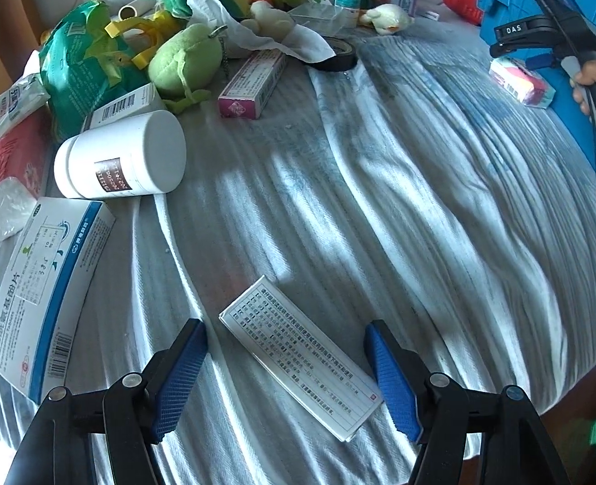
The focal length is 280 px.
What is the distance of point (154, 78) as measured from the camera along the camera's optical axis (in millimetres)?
165

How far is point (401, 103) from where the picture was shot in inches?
8.12

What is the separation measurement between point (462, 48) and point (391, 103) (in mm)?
307

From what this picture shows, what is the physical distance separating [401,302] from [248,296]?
0.072 m

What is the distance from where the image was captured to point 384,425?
10.1 centimetres

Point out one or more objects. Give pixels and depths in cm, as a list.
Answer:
- flat white box [299, 357]: 9.9 cm

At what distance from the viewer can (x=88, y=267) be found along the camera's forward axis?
12.1 cm

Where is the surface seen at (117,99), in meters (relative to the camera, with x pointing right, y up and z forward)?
(-0.128, 0.104, 0.151)

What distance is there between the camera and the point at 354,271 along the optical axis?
13.2 cm

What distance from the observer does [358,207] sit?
153 millimetres

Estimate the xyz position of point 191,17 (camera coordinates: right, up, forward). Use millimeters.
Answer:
(-92, 203, 176)

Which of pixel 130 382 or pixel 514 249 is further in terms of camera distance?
pixel 514 249

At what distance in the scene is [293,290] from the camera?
0.127 meters

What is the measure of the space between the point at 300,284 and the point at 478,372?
0.330 ft

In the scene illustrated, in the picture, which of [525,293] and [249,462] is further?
[525,293]

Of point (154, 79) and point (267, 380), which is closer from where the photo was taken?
point (267, 380)

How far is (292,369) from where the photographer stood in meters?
0.097

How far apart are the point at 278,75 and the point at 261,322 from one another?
199mm
